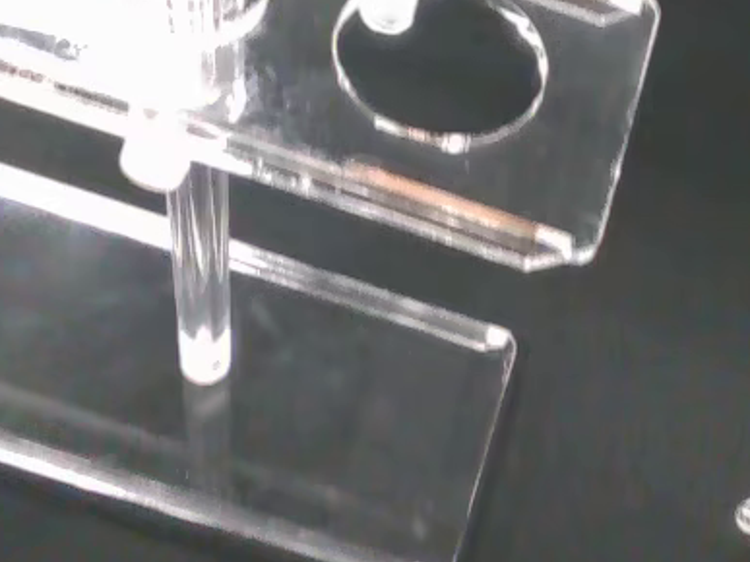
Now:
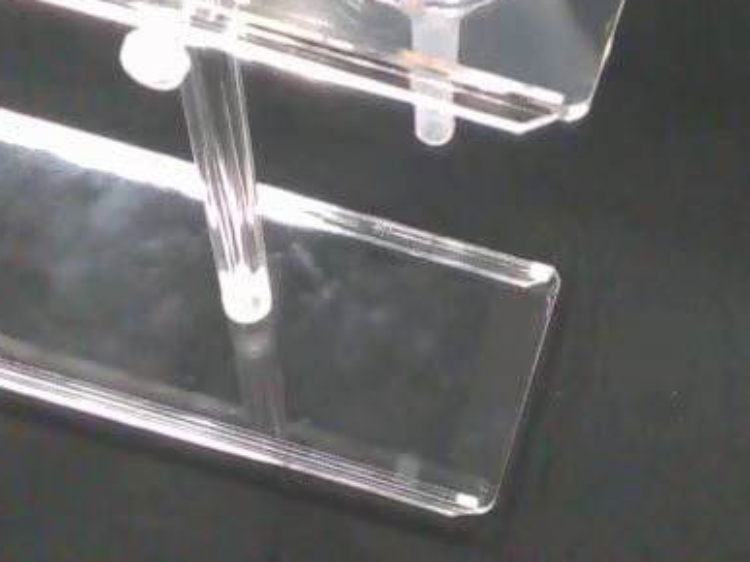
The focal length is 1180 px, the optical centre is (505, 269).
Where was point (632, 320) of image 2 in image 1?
[586, 388]
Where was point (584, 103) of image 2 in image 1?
[592, 246]
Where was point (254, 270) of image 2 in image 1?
[217, 335]
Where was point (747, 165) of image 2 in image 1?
[698, 233]
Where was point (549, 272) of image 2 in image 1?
[505, 336]
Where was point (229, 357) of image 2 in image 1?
[183, 416]
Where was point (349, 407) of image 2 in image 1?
[306, 472]
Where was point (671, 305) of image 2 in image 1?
[624, 373]
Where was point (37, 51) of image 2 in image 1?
out of view
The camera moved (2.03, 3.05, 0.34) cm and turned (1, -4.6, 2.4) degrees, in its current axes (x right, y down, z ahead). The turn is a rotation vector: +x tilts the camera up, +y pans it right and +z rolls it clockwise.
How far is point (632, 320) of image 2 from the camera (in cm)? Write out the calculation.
Match in image 1: (586, 388)
Lens distortion: small
Corrected for the turn = (586, 388) rotated by (-1, 4.6, -2.4) degrees = (688, 404)
Disparity in y = 404 - 320 = 84 px
Pixels from centre = 404 - 269 = 135 px
Depth = (focal length * move down - pixels from centre * move ahead) / disparity = (1180 * 3.05 - 135 * 0.34) / 84 = (3599 - 45.9) / 84 = 3553.1 / 84 = 42.3 cm
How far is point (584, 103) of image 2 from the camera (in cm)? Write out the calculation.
Match in image 1: (592, 246)
Lens distortion: small
Corrected for the turn = (592, 246) rotated by (-1, 4.6, -2.4) degrees = (687, 261)
Disparity in y = 261 - 103 = 158 px
Pixels from centre = 261 - 269 = -8 px
Depth = (focal length * move down - pixels from centre * move ahead) / disparity = (1180 * 3.05 - (-8) * 0.34) / 158 = (3599 - (-2.72)) / 158 = 3601.72 / 158 = 22.8 cm
